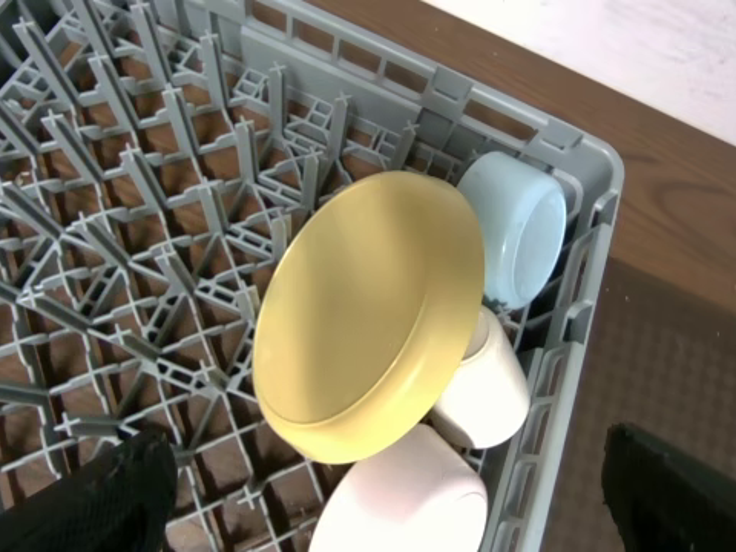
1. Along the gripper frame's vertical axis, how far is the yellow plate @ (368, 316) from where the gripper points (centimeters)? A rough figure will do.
You'd move 6 centimeters down.
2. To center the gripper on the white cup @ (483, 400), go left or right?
I'm going with right.
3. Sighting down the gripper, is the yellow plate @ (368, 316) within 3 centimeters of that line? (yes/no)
no
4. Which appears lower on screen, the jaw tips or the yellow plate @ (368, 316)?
The jaw tips are lower in the shot.
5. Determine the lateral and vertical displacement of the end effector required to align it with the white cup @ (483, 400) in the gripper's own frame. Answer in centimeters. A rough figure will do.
It's 6 centimeters right and 14 centimeters down.
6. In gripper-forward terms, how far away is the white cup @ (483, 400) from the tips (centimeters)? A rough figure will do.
Around 18 centimeters forward.
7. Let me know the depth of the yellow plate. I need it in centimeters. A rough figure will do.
Looks like 26 centimeters.
